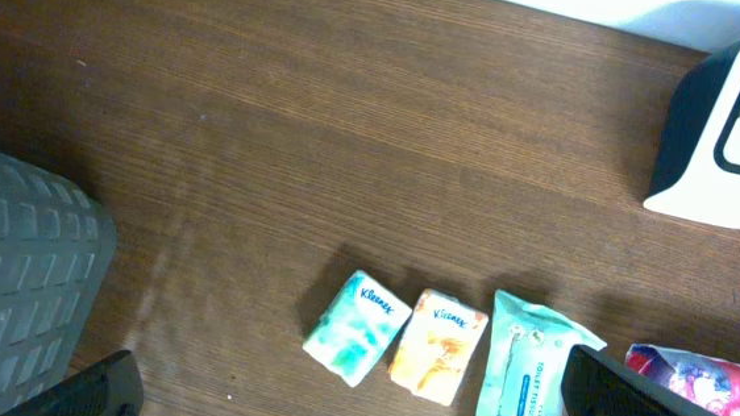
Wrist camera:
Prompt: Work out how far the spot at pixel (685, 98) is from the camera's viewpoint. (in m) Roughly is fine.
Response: Depth: 0.34 m.

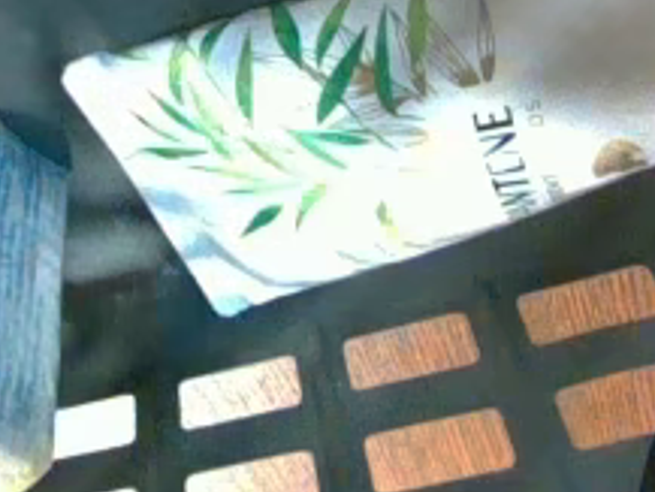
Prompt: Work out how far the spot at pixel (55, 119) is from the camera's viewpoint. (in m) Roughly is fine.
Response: Depth: 0.19 m.

